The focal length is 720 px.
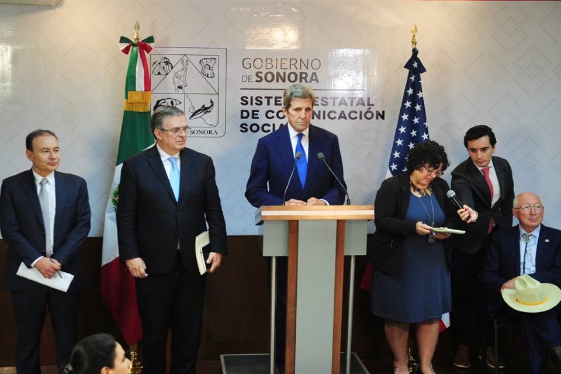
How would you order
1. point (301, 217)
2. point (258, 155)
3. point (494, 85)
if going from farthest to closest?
point (494, 85)
point (258, 155)
point (301, 217)

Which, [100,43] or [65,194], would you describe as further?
[100,43]

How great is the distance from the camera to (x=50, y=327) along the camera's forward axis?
17.9ft

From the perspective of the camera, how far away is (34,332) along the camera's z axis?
4.48 metres

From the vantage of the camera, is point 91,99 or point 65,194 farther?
point 91,99

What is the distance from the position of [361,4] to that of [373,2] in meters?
0.10

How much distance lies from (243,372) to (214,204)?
1.13m

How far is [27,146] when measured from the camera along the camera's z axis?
4.49 meters

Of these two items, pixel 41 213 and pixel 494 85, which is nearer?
pixel 41 213

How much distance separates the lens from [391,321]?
4.75m

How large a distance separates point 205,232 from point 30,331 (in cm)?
126

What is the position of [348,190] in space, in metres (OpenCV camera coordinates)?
(0.54, 0.03, 5.69)

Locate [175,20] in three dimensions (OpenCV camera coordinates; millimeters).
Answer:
(-804, -1272, 5457)

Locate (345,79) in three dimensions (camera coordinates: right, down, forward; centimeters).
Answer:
(51, -85, 565)

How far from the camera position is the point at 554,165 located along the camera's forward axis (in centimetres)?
584

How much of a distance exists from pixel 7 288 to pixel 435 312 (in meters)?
2.71

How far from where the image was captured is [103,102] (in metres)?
5.44

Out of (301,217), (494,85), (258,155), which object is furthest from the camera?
(494,85)

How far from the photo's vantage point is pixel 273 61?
18.3ft

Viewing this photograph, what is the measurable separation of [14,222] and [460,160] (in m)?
3.39

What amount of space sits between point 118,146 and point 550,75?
3476 mm

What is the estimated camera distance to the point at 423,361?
4707 millimetres

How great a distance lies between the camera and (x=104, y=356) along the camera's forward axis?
288 cm
